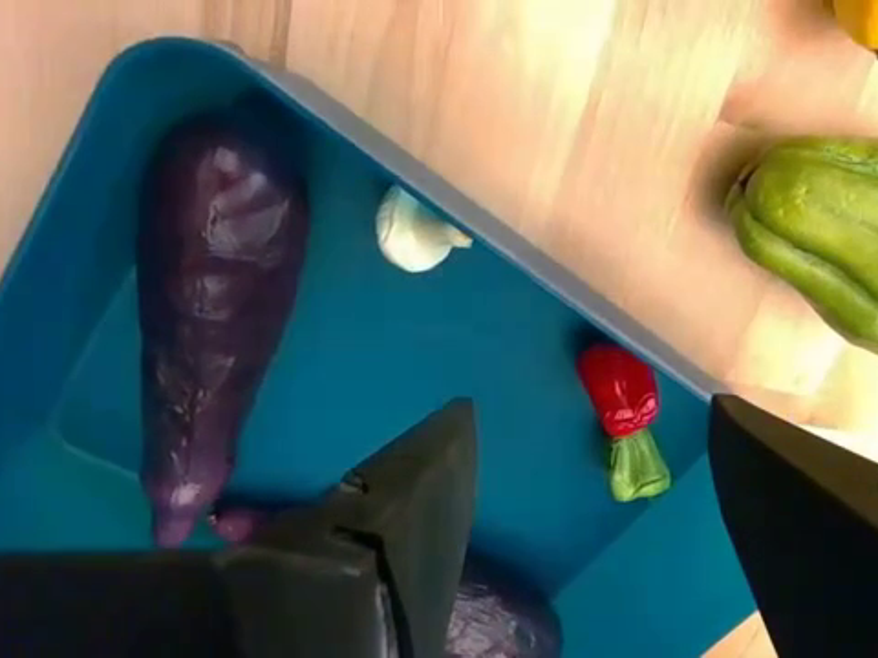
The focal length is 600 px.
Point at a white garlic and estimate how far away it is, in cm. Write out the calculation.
Location: (417, 229)
Endpoints: (378, 213), (445, 257)
Size in pixels = √((445 − 378)² + (257 − 213)²) = 80 px
True size ≈ 2.6 cm
Distance from the camera = focal length × true size / size in pixels = 600 × 2.6 / 80 = 19.5 cm
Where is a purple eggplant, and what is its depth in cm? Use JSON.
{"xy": [211, 311], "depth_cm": 16.8}
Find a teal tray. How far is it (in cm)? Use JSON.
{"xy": [494, 366], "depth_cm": 24.2}
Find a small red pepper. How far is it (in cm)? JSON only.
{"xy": [622, 412], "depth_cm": 22.7}
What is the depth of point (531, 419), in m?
0.257
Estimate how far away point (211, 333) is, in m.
0.173
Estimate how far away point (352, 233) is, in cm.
21.0
